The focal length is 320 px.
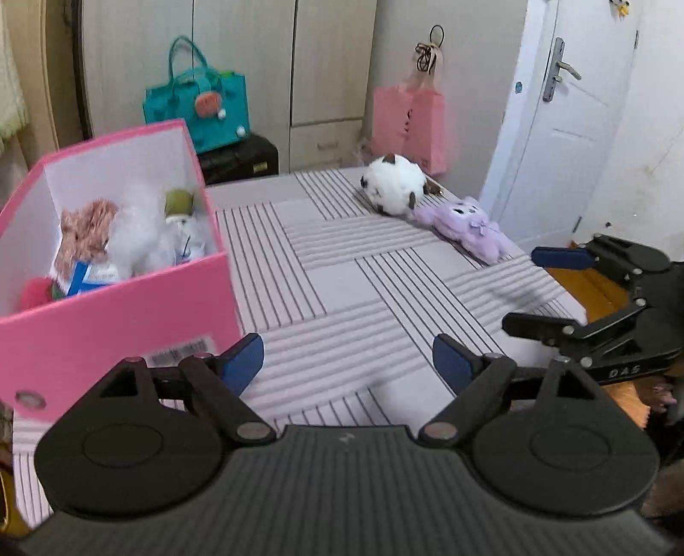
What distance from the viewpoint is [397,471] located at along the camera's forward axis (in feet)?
0.161

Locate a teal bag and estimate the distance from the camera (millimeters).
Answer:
[197, 111], 700 millimeters

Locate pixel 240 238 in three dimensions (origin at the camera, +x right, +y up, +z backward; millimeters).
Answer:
(-114, 28, -336)

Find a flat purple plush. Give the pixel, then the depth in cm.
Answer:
(466, 229), 35.0 cm

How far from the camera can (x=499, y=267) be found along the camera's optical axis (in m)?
0.344

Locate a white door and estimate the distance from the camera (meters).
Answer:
(569,116), 0.819 meters

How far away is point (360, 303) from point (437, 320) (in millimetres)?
70

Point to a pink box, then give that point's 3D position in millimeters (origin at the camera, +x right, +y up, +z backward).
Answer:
(116, 317), at (-113, -26, -127)

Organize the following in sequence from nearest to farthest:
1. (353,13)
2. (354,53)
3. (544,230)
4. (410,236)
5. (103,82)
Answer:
(410,236)
(103,82)
(353,13)
(354,53)
(544,230)

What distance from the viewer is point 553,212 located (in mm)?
1152

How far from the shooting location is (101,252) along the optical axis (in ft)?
0.829

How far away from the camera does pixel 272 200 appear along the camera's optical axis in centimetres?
40.0

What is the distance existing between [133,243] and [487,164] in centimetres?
88.5

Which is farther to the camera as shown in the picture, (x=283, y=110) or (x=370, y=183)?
(x=283, y=110)

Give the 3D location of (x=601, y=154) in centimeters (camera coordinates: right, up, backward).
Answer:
(119.9, 51.2, -106.8)

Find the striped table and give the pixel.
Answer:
(342, 282)

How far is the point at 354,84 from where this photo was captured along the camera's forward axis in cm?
113.0

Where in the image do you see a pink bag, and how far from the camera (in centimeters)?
[408,128], 97.1 centimeters

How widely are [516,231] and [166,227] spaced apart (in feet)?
3.862

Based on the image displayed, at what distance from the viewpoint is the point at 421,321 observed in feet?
0.890

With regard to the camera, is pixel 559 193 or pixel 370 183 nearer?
pixel 370 183

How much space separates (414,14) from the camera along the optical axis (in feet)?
2.789

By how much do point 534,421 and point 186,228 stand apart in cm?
35.4
